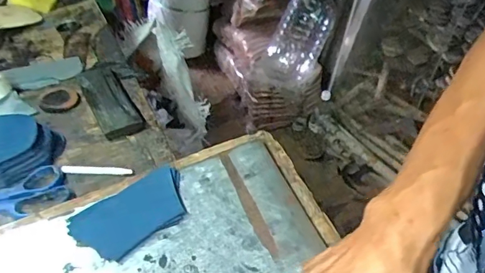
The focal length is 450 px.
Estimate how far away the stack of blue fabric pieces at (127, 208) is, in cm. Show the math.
Edges: (71, 236), (179, 174)
Physical span parallel to the image plane ≈ 12.8 cm
Apparent span = √((179 − 71)² + (236 − 174)²) = 125 px
Depth = focal length × physical span / apparent span = 450 × 12.8 / 125 = 46.1 cm
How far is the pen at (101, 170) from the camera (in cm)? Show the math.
Edges: (60, 169), (134, 171)
Physical span parallel to the image plane ≈ 9.0 cm
Apparent span = √((134 − 60)² + (171 − 169)²) = 74 px
Depth = focal length × physical span / apparent span = 450 × 9.0 / 74 = 54.7 cm
